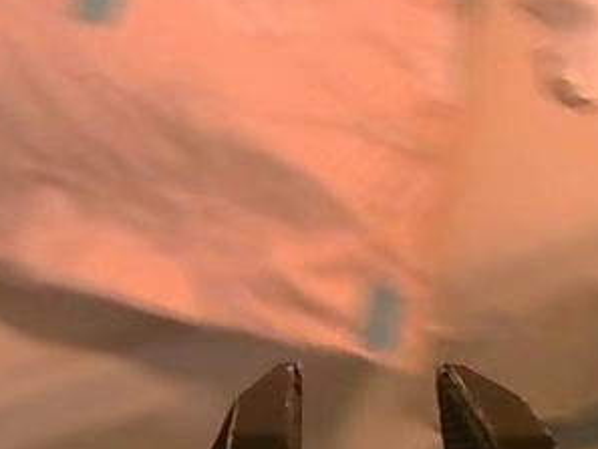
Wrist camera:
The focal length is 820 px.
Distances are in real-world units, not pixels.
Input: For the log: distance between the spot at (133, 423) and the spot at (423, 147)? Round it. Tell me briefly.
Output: approx 9 in
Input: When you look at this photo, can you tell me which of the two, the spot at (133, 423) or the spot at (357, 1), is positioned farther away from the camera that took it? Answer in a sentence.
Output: I think the spot at (133, 423).
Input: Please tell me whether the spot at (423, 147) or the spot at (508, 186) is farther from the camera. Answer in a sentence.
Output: I think the spot at (508, 186).
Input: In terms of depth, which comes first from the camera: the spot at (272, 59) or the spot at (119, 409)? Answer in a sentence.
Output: The spot at (272, 59) is nearer the lens.
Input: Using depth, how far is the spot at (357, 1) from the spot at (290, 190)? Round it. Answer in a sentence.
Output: It comes to 4 in.
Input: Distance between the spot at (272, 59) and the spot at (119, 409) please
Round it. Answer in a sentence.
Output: They're about 9 in apart.
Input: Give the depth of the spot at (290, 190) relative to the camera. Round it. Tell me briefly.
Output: About 16 in from the camera.
